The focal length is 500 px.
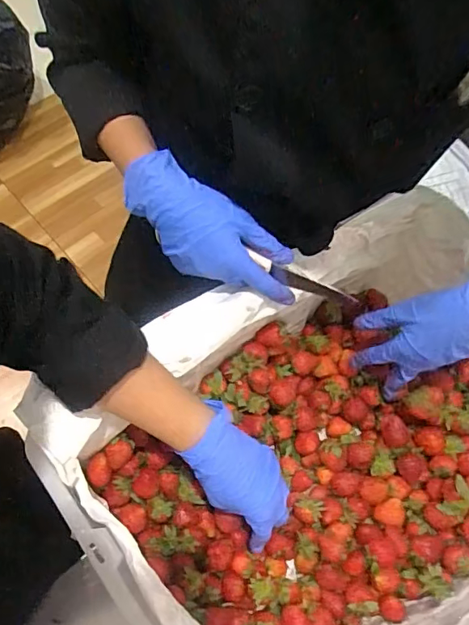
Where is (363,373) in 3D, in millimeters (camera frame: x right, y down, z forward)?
(136, 71, 579)

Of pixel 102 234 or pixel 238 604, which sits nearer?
pixel 238 604

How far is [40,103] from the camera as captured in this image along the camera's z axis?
1607 mm

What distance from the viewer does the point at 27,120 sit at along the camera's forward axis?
62.73 inches

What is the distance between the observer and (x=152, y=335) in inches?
17.56

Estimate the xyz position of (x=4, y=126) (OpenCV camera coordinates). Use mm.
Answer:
(-683, -541, 1469)

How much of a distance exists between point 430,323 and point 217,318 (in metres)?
0.183

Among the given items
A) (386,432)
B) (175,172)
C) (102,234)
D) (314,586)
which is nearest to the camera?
(175,172)

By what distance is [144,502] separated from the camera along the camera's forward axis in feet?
1.515

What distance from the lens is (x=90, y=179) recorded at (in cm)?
158.0

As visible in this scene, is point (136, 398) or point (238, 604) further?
point (238, 604)

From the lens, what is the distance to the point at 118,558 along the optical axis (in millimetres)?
356

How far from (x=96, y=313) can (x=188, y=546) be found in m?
0.250

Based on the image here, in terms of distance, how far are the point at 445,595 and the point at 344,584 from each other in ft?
0.298

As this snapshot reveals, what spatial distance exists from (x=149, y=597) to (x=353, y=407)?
0.311 meters

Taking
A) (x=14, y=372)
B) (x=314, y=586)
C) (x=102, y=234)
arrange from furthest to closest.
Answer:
(x=102, y=234) → (x=314, y=586) → (x=14, y=372)

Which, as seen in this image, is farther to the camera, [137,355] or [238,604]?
[238,604]

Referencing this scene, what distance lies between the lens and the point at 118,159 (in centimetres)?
48.0

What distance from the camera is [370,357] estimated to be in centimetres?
53.4

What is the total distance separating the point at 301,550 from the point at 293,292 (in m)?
0.261

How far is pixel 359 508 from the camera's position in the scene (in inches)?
20.29

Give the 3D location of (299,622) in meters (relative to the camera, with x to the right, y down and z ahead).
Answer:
(0.060, 0.292, 0.454)

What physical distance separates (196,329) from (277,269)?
88 millimetres
